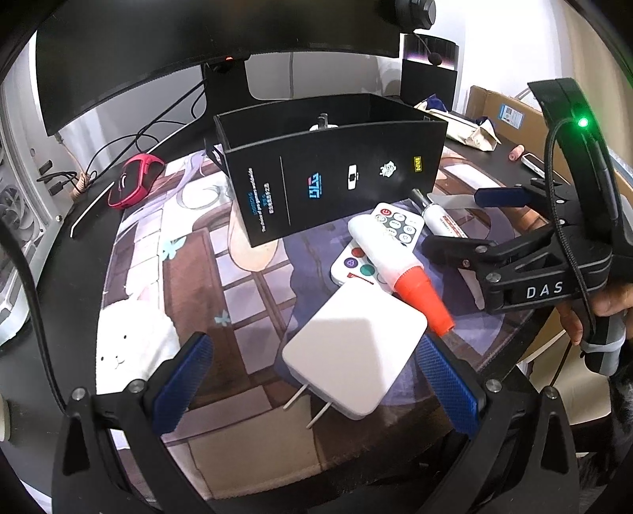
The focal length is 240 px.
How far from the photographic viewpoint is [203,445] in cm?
8.2

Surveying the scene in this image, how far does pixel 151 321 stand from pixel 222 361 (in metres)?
0.06

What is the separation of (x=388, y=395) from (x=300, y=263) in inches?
3.73

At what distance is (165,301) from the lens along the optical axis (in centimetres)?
13.8

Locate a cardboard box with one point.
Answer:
[503,110]

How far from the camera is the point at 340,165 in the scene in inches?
5.81

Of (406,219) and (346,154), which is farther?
(406,219)

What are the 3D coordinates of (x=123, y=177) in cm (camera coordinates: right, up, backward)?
(-23.0, 10.2, -21.0)

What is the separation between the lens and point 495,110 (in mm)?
381

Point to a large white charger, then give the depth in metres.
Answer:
(356,351), 0.092 metres

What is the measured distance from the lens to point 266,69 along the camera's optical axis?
0.39 meters

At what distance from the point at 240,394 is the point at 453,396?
0.308 ft

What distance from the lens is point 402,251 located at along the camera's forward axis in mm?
123

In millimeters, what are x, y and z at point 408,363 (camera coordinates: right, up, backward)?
(47, -51, -108)

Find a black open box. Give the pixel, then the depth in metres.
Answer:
(336, 185), 0.158 metres

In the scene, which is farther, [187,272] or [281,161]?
[187,272]

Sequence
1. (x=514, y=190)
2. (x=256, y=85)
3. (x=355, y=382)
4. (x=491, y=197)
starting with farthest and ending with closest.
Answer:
(x=256, y=85), (x=491, y=197), (x=514, y=190), (x=355, y=382)

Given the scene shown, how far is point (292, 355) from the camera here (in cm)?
9.3

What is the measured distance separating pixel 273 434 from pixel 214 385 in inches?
1.52

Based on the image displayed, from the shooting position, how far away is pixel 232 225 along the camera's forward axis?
0.18 m

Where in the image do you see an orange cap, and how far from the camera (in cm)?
[425, 300], 10.6 cm

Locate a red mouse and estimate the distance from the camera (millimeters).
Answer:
[134, 182], 213 millimeters
